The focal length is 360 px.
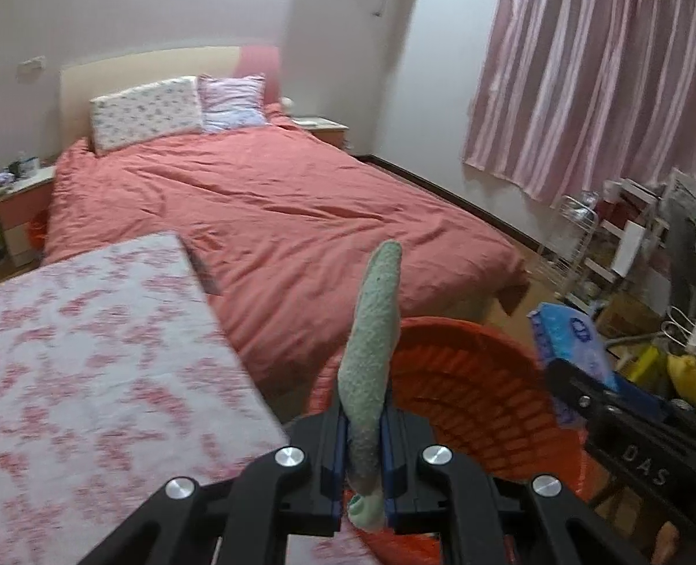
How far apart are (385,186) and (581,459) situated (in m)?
1.290

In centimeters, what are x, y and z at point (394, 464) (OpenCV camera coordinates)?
(1.0, 4.1, 7.3)

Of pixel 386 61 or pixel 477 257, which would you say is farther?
pixel 386 61

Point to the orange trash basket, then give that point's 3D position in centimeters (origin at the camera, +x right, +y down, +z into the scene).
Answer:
(480,383), at (16.0, 12.2, 39.8)

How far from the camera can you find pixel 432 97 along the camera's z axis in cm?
253.8

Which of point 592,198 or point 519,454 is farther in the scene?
point 592,198

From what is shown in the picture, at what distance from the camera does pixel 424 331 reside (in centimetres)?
37.8

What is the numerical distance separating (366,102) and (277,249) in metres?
2.446

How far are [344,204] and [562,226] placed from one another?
1.573 meters

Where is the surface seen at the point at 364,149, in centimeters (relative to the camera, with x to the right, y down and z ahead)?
(14.2, -122.3, 311.7)

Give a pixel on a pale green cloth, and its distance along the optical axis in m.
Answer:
(369,353), 0.104 m

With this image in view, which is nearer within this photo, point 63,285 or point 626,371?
point 63,285

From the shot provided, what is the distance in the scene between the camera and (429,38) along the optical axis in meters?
2.343

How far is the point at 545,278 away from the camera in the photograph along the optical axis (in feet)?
6.378

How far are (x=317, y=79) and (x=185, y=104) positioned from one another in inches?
43.76

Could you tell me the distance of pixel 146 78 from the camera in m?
1.593

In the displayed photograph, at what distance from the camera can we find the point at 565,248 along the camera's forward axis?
198.1cm

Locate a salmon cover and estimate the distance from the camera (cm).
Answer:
[271,216], 108.8 cm

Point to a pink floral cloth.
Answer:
(47, 375)

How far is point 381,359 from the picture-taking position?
104 millimetres

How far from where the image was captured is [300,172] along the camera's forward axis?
143.3cm
